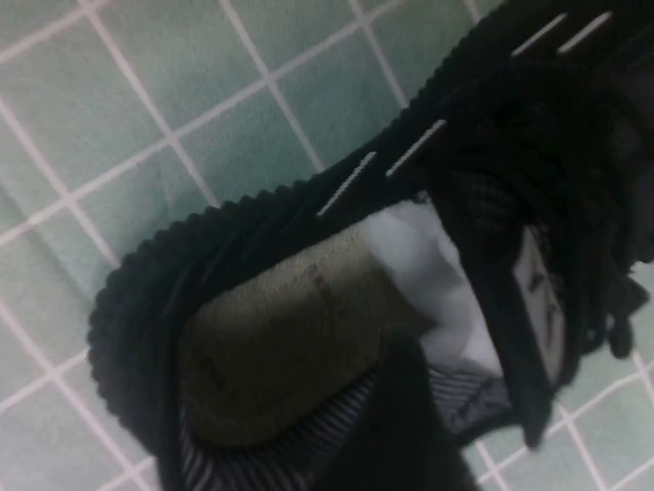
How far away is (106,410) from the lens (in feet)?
0.77

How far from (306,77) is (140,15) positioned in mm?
60

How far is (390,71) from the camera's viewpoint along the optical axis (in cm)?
23.5

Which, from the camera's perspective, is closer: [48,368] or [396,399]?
[396,399]

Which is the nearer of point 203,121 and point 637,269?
point 203,121

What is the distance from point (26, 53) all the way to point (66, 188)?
4.5cm

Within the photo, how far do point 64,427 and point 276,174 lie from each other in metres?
0.12

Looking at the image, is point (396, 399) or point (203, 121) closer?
point (396, 399)

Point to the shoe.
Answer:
[337, 308]

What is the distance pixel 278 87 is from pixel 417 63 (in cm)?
5.5

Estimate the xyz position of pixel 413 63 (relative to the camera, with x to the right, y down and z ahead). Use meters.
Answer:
(0.033, -0.074, 0.237)

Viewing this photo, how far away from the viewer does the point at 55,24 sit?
7.99 inches

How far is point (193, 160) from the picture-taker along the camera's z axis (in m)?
0.22

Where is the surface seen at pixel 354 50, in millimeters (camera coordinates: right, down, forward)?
(11, -77, 230)

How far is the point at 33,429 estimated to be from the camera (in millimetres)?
228

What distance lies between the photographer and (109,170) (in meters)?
0.22

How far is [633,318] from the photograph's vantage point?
292mm

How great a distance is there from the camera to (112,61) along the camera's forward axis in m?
0.21
